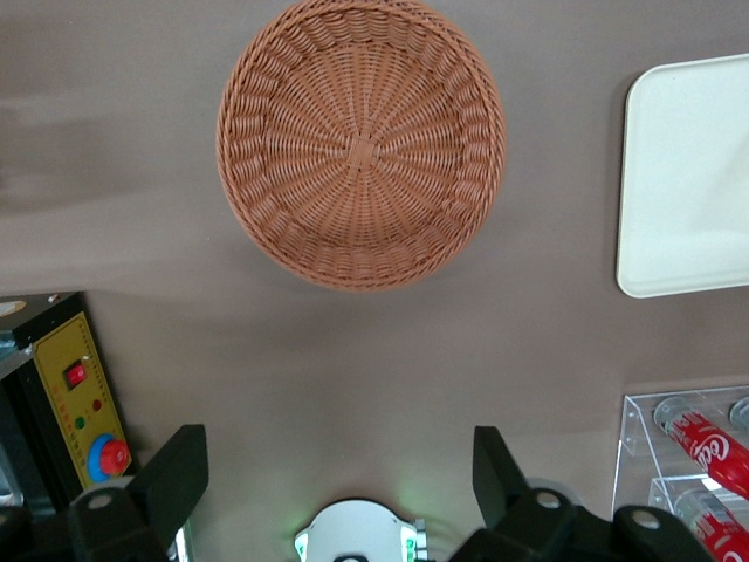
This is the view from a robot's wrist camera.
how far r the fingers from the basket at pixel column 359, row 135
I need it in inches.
15.6 inches
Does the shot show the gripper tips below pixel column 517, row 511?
no
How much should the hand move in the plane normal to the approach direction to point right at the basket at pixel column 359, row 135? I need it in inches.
left by 0.2 inches and up by 6.3 inches
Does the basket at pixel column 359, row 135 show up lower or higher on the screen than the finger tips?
higher
